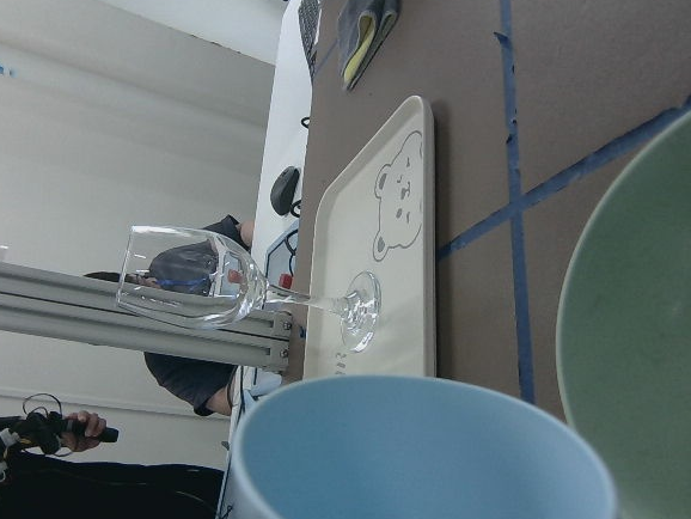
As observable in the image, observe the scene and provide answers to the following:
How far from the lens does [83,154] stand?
2511 millimetres

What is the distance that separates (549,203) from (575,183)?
0.019 meters

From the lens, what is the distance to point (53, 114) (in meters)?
2.510

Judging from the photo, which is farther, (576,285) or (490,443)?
(576,285)

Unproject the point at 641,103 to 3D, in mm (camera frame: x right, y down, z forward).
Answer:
(136, -72, 256)

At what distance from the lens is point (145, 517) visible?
50.09 inches

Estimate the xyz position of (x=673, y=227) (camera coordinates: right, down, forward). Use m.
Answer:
(0.115, -0.011, 0.195)

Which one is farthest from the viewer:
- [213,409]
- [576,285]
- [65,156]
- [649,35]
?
[65,156]

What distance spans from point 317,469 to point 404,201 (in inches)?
12.35

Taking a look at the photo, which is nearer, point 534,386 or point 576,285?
point 576,285

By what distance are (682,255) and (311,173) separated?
0.550 meters

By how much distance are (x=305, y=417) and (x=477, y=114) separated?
0.940 feet

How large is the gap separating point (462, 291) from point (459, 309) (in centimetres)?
1.2

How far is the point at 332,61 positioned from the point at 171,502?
110.8cm

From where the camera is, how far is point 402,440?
165 mm

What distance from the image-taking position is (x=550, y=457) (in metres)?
0.142

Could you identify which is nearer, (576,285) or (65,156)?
(576,285)

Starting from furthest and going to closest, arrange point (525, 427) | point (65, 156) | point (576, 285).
point (65, 156), point (576, 285), point (525, 427)

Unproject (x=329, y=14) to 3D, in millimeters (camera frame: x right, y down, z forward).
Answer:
(-23, -350, 805)

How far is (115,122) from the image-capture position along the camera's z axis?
260.9 centimetres

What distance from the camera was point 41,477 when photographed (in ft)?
4.108

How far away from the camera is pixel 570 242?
277mm

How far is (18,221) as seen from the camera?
232.2 centimetres
